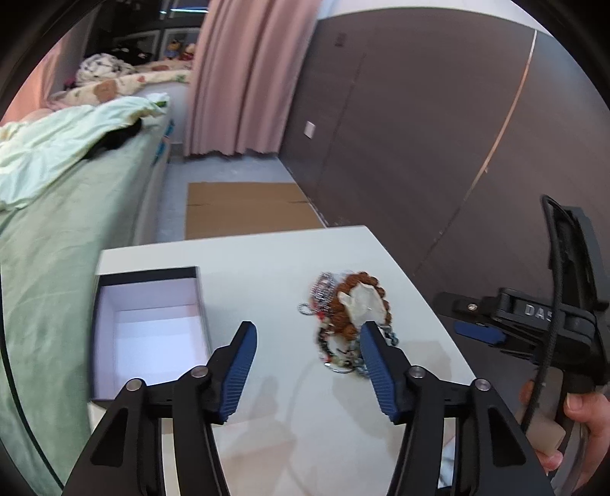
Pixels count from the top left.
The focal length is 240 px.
The scene depth at the point at column 395, row 380 is 7.4 cm.
Between the empty black box at column 149, row 332 and the white tabletop at column 266, row 260, the nearer to the camera turns out to be the empty black box.
The camera's distance to the point at column 105, row 258 comes out to 22.4 cm.
The point at column 401, row 234 sits 76.9 cm from the camera.
The estimated depth of the point at column 271, row 129 from the camera is 143.4 cm.
